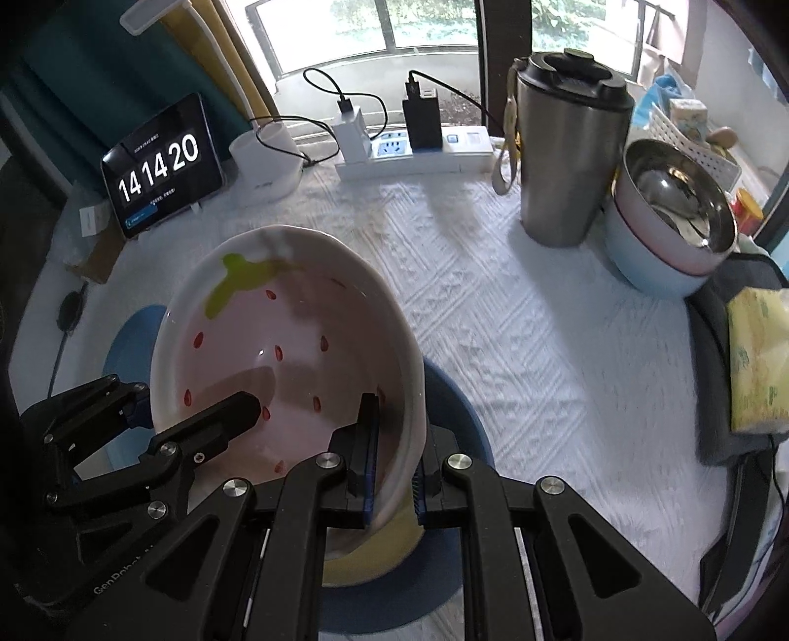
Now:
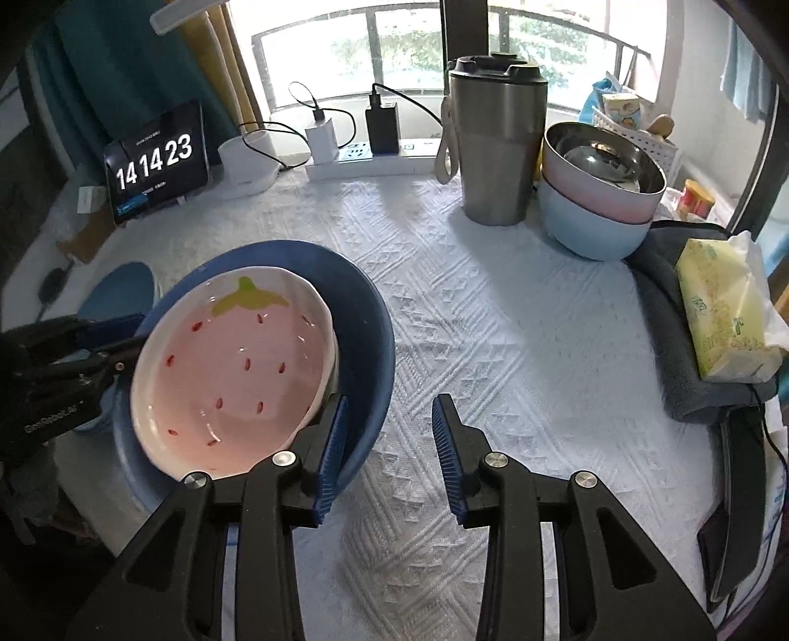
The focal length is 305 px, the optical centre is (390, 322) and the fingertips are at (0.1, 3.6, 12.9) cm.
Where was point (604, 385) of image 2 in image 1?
[650, 435]
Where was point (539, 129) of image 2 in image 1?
[619, 157]
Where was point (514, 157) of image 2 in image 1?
[588, 183]
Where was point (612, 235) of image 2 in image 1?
[679, 283]
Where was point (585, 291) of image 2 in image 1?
[643, 332]
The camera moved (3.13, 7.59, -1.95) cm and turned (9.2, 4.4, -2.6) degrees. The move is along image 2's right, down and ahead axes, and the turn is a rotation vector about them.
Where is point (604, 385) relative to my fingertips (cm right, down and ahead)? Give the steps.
In image 1: (650, 435)
Lens distortion: too large to triangulate
Depth by eye ≈ 17.4 cm
Right of the camera ≈ 15.3 cm
Down from the camera ≈ 4.5 cm
From the fingertips = (right, down, depth) - fingertips = (15.3, 4.5, 17.4) - (0.1, 3.6, 12.9) = (15.2, 0.9, 4.5) cm
Between the fingers? no
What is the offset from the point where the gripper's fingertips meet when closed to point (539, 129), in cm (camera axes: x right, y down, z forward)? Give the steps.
In image 1: (619, 157)
Lens distortion: too large to triangulate
Depth by eye ≈ 19.5 cm
Right of the camera ≈ 12.6 cm
Down from the camera ≈ -16.2 cm
From the fingertips = (right, down, depth) - fingertips = (12.6, -16.2, 19.5) - (0.1, 3.6, 12.9) = (12.5, -19.8, 6.6) cm
Between the fingers? no
